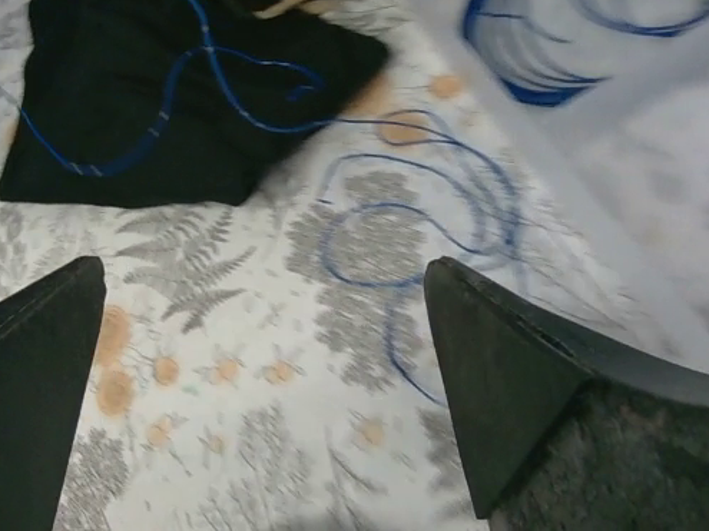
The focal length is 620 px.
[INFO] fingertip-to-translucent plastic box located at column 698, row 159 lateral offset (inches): right 9
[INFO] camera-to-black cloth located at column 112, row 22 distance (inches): 19
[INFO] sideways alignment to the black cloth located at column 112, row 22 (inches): left 5
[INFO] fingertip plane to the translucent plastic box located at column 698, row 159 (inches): 5
